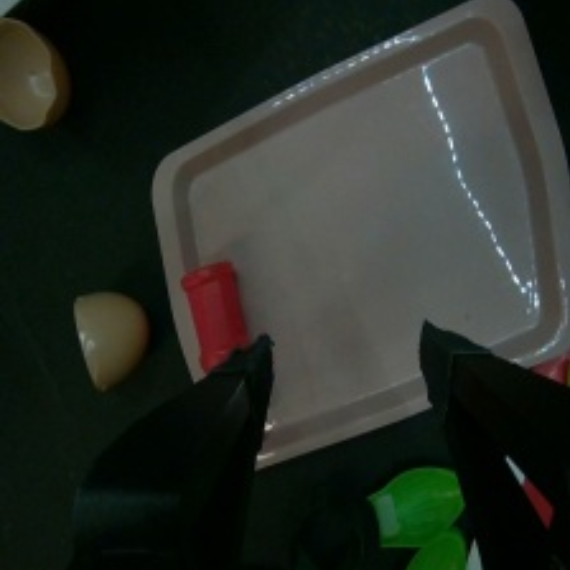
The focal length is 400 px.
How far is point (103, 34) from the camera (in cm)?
24.0
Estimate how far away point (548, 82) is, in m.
0.21
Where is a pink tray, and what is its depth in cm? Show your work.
Position in the image: (382, 194)
Edge pixels: (173, 318), (564, 157)
Apparent size = sqrt((564 - 173)**2 + (318 - 157)**2) = 423 px
Real size ~ 22.2 cm
Distance = focal length * real size / apparent size = 400 * 22.2 / 423 = 21.0 cm
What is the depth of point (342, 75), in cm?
21.9
